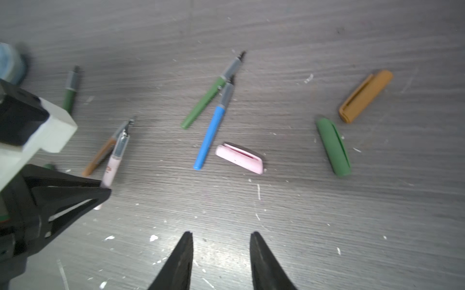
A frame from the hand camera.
Query: How big is the sideways gap from the hand to the green cap at (338, 156), and which way? (Unit: inches)
Result: right by 5 inches
Query: Report the depth value at the pink pen cap at (228, 152). (Unit: inches)
Result: approx. 8 inches
Query: Verify: TCP axis passes within 1 inch of the green pen at (228, 73).
Result: no
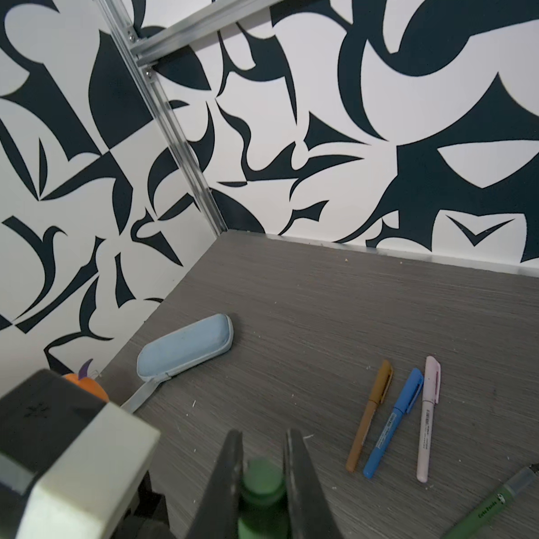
Query: How big is the sideways gap from the hand to the green pen at (507, 491), and which way? (Unit: inches)
Result: right by 9 inches
Query: Report the depth value at the green cap at (262, 492). (Unit: inches)
Result: approx. 3 inches
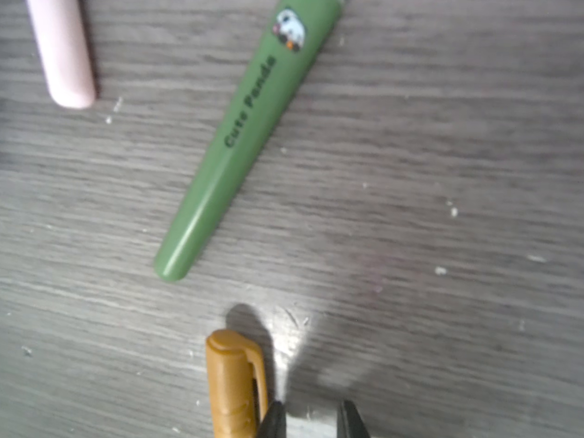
Query: How big is the sideways gap from the hand to the pink pen at (70, 80), and which way? (Unit: inches)
Result: left by 3 inches
Query: Report the depth value at the pink pen at (70, 80). (Unit: inches)
Result: approx. 3 inches
